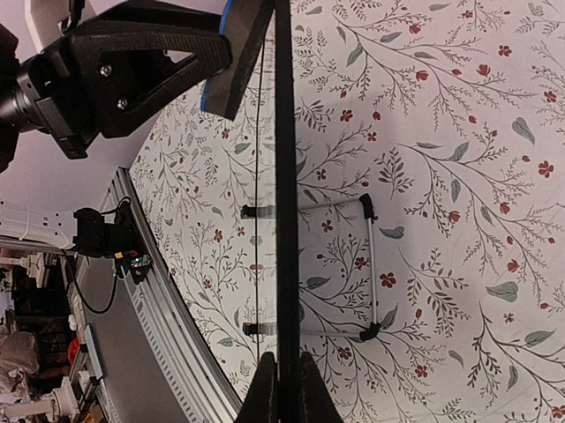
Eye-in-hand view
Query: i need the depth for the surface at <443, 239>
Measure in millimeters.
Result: 267 millimeters
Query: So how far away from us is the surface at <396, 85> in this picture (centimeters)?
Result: 31.5 centimeters
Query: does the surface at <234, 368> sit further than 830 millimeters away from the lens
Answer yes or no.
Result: no
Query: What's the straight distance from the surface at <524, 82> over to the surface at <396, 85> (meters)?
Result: 0.152 meters
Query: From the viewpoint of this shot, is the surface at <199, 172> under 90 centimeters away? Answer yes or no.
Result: yes
